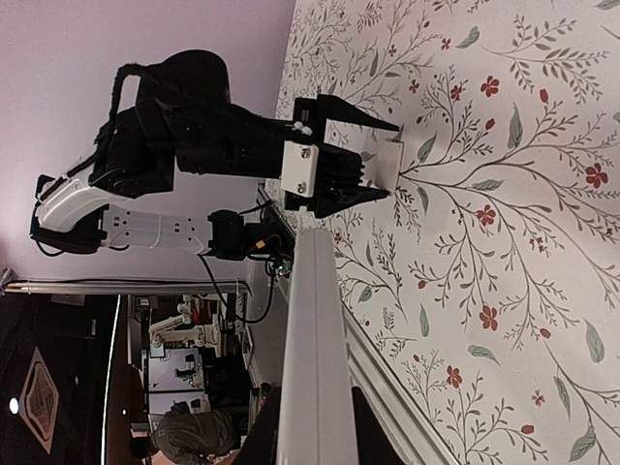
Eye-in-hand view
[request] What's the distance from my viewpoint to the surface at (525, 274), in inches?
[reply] Looks like 7.2 in.
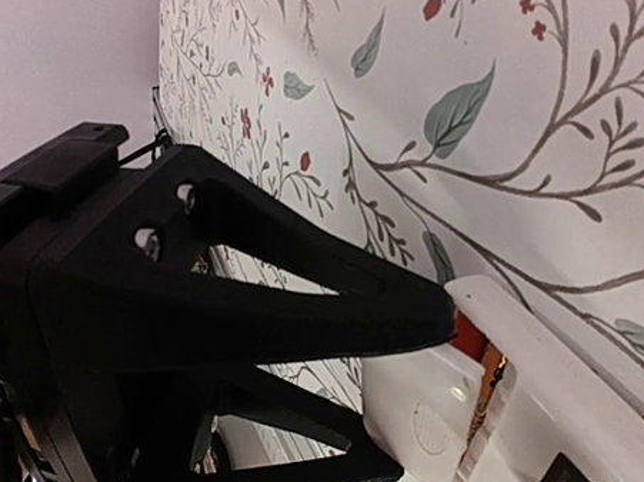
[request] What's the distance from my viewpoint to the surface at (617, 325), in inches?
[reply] Looks like 3.3 in.
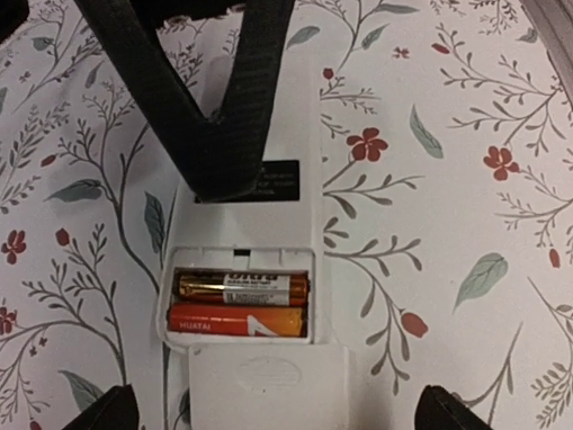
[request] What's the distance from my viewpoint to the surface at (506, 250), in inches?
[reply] Looks like 5.4 in.
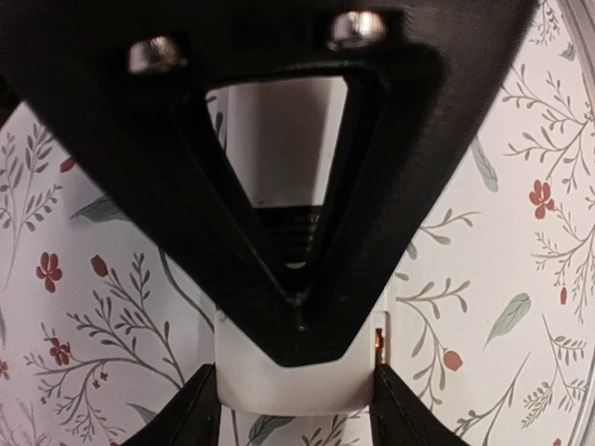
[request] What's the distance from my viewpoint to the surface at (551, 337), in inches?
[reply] Looks like 4.3 in.
